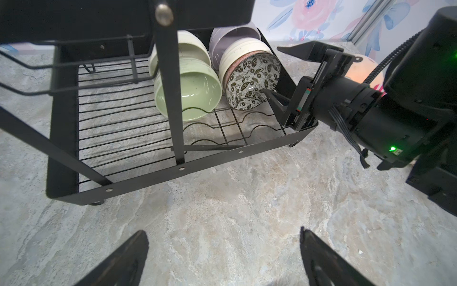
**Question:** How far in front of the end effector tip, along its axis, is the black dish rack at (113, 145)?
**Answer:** 19.5 cm

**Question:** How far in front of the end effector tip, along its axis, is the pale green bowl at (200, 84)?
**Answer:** 24.6 cm

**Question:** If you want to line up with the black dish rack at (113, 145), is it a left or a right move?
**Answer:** left

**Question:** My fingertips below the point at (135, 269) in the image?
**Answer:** no

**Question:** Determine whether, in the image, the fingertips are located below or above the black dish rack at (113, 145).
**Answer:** below

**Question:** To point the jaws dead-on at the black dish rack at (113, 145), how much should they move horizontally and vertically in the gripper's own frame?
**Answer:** 20.2 cm to the left / 4.2 cm down

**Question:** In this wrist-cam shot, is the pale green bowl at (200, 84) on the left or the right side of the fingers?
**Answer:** left

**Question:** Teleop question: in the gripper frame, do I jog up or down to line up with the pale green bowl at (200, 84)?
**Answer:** up

